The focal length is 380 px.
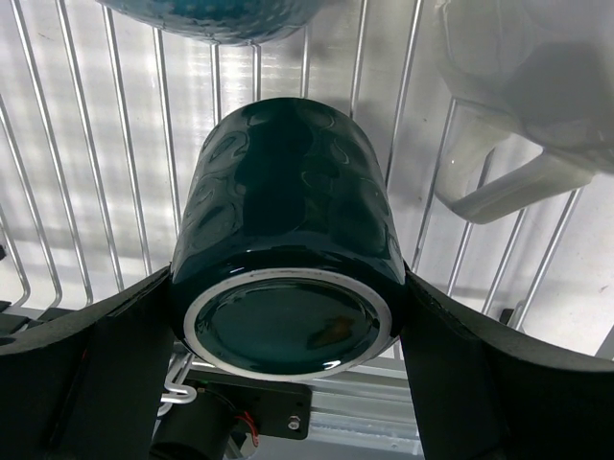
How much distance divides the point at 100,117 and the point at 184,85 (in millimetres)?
64

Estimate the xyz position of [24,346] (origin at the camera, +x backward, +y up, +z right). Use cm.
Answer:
(-7.2, -2.2, -5.4)

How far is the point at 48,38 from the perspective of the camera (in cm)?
22.3

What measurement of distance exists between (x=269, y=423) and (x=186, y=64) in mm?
320

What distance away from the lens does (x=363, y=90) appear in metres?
0.218

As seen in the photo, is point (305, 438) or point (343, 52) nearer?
point (343, 52)

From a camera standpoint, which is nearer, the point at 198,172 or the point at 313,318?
the point at 313,318

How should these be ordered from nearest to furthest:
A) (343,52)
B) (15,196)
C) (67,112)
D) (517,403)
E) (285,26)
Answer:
(517,403), (285,26), (343,52), (67,112), (15,196)

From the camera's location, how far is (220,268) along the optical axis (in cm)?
10.3

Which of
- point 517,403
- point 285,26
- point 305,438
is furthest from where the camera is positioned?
point 305,438

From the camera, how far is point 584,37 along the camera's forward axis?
0.229 ft

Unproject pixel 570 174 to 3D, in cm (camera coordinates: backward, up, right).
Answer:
(-9.9, 1.5, 7.1)

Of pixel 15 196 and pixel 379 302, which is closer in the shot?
pixel 379 302

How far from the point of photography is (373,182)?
0.136 meters

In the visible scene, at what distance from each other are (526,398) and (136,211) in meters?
0.269

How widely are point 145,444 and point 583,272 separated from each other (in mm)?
285

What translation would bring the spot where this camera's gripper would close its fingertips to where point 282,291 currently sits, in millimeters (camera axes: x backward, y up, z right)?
(42, 1, -1)

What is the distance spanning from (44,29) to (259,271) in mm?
227

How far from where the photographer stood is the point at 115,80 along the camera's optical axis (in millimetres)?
230

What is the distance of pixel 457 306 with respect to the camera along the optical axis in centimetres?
10.5

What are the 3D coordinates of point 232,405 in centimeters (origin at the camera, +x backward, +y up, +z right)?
(-34.7, -16.1, -6.8)

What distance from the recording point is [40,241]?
0.296m

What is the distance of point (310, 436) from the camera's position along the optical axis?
0.376 metres

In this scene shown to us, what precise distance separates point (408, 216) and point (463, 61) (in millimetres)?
98

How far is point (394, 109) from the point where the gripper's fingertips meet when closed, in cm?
13.0

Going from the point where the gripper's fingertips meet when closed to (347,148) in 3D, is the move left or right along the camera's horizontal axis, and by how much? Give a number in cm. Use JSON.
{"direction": "right", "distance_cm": 2.2}

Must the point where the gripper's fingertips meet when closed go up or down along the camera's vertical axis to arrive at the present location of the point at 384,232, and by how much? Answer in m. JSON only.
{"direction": "up", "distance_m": 0.018}
